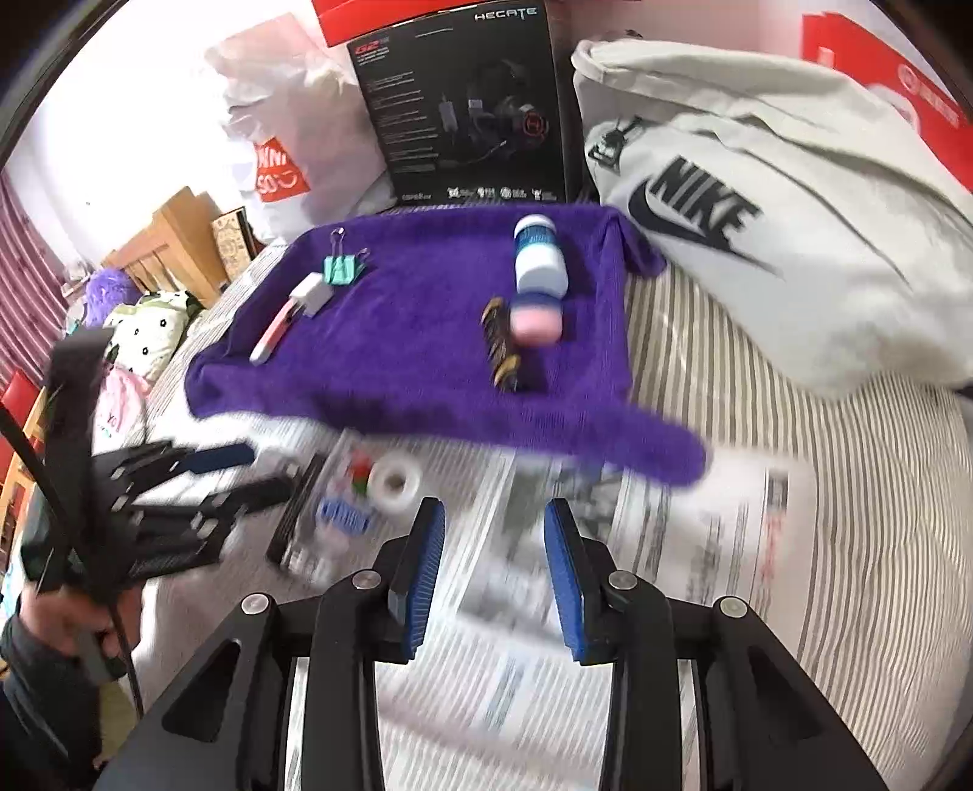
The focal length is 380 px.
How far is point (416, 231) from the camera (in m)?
0.328
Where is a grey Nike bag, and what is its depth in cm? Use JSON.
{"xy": [775, 179], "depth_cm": 14.1}
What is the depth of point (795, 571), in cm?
13.3
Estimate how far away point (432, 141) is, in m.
0.318
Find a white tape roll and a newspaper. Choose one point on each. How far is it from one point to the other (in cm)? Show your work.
White tape roll: pixel (396, 487), depth ≈ 18.3 cm
Newspaper: pixel (491, 707), depth ≈ 13.4 cm
Difference across the image ≈ 10.9 cm
Depth difference = 18.3 − 13.4 = 4.9 cm
Total distance = √(difference across the image² + depth difference²) = √(10.9² + 4.9²) = 12.0 cm
